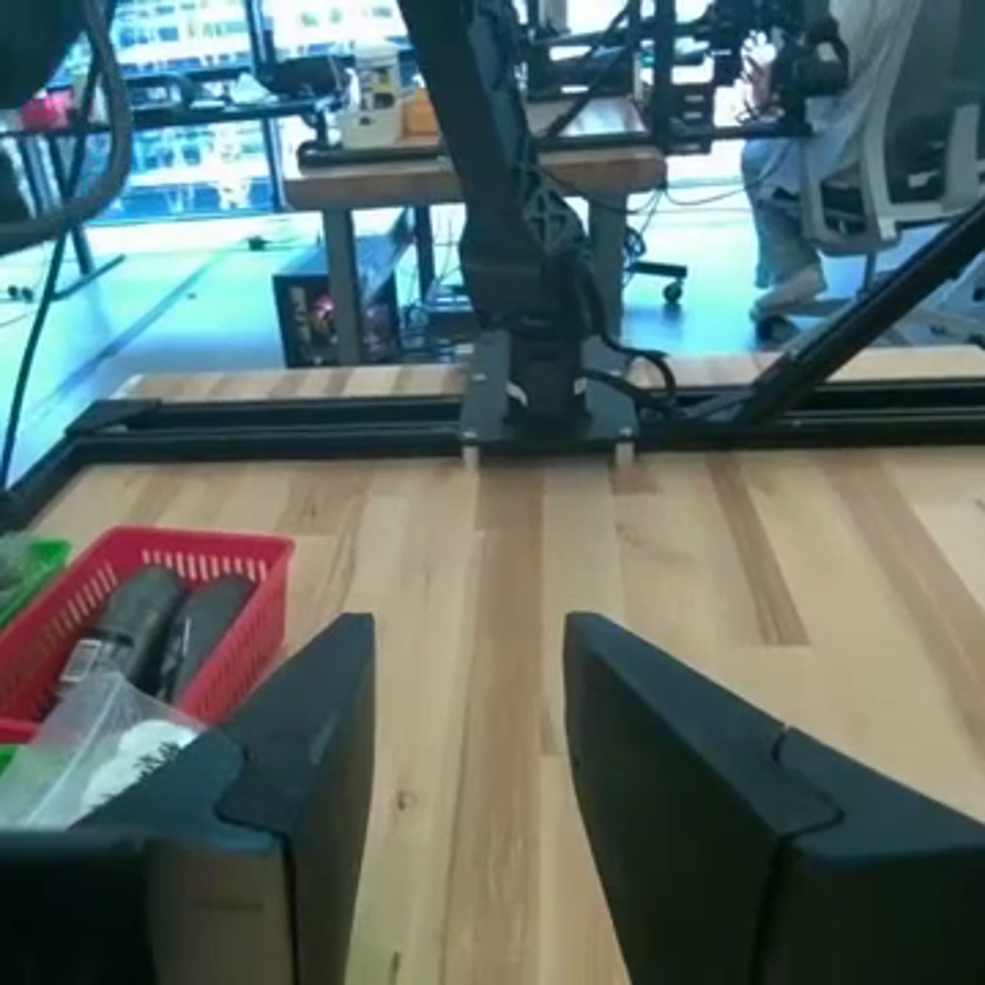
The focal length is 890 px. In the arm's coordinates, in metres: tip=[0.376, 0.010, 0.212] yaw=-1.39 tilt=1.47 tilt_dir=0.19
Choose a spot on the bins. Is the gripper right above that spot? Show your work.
Bins: at (236, 647)
Spot straight below the gripper: below the image
Error right in the image ≈ -0.102 m
Error up in the image ≈ 0.243 m
Image right, in the arm's axes = (cos(yaw), sin(yaw)) = (cos(-1.39), sin(-1.39)) = (0.180, -0.984)
Image up, in the arm's axes = (-sin(yaw), cos(yaw)) = (0.984, 0.180)
Move = error right × image right + error up × image up = -0.102 × (0.180, -0.984) + 0.243 × (0.984, 0.180) = (0.221, 0.144) m
Target = tip + move = (0.376, 0.010) + (0.221, 0.144) = (0.597, 0.154) m
Distance to move = √(0.221² + 0.144²) = 0.264 m
Lined up (within 0.02 m)? 0.264 ≥ 0.02, so no
